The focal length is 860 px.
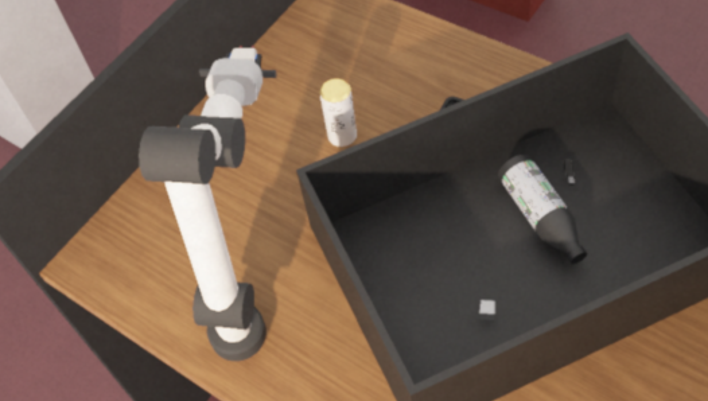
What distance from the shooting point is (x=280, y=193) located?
59.82 inches

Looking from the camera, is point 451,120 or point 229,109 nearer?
point 229,109

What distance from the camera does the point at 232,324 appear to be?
1260 millimetres

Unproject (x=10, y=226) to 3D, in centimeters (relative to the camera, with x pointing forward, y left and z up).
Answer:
(136.2, 54.6, -4.2)

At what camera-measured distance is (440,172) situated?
4.913ft

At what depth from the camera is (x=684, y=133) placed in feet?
4.517

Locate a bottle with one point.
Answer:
[541,206]

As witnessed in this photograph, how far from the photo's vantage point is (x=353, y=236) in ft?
4.771

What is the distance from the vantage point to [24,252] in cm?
141.8

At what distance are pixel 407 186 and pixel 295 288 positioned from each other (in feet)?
0.858

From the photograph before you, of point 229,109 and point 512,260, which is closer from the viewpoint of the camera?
point 229,109

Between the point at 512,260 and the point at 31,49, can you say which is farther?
the point at 31,49

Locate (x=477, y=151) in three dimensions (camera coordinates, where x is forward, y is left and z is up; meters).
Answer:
(1.493, -0.213, 0.085)

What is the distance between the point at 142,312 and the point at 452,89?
691 mm

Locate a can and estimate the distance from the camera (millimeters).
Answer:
[338,112], 1476 millimeters

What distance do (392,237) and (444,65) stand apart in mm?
396

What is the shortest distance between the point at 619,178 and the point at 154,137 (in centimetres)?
82.2

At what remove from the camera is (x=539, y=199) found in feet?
4.557

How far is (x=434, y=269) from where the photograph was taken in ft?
4.613
